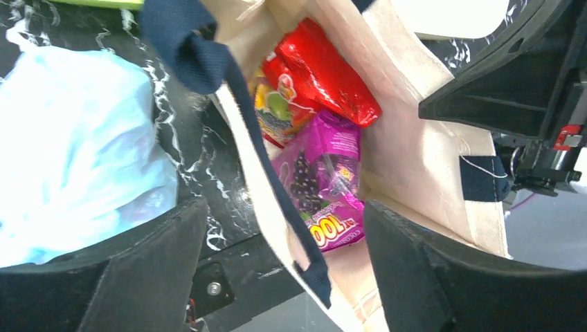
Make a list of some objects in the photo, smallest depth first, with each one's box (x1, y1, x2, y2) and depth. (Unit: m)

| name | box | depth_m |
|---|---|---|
| light blue plastic bag | [0, 46, 177, 267] | 0.230 |
| beige canvas tote bag | [150, 0, 508, 332] | 0.296 |
| red snack bag | [262, 18, 381, 127] | 0.301 |
| purple snack pouch | [272, 111, 364, 252] | 0.338 |

